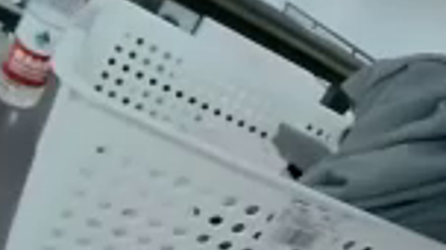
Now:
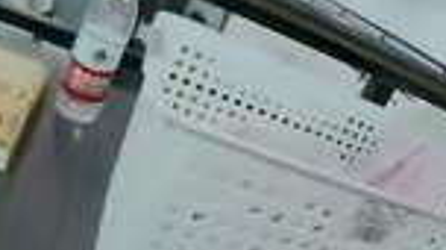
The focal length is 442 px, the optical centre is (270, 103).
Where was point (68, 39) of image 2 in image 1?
[16, 21]
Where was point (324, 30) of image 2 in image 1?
[291, 38]
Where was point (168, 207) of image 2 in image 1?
[71, 191]
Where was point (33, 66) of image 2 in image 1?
out of view
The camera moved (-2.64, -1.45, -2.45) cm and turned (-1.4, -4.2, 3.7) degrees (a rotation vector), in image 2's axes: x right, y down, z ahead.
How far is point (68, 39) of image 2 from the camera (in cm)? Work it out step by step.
Same point in image 1: (16, 21)
Lens distortion: too large to triangulate
Depth ~ 77.5 cm
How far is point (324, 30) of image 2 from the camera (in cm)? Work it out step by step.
Same point in image 1: (291, 38)
Lens distortion: small
Without the rotation = (291, 38) rotated by (1.4, 4.2, -3.7) degrees = (319, 24)
Disparity in y = 24 - 30 = -6 px, too small to triangulate
Depth ~ 87.6 cm
